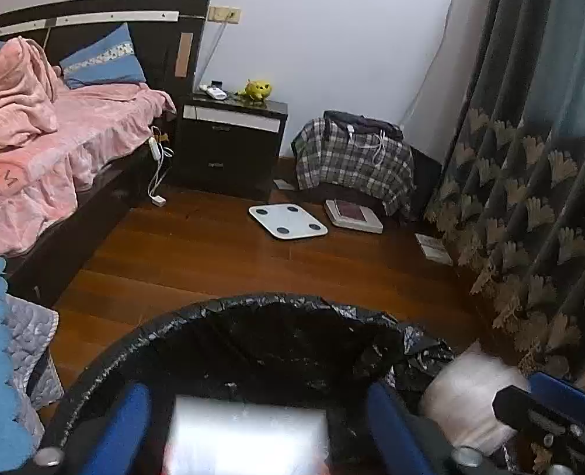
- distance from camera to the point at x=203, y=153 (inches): 65.2
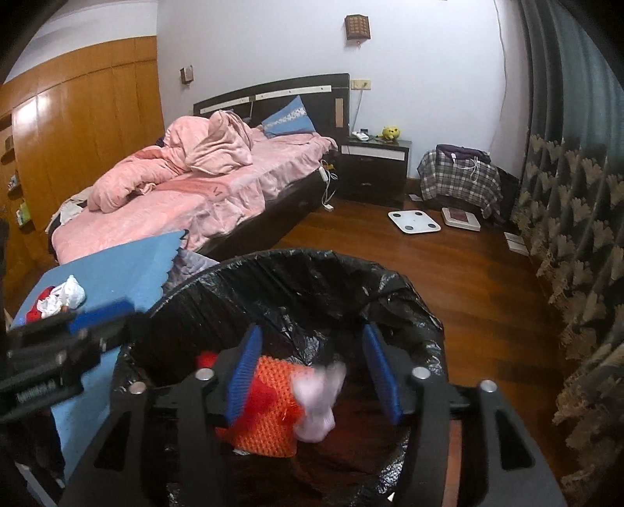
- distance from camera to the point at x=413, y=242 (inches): 50.7
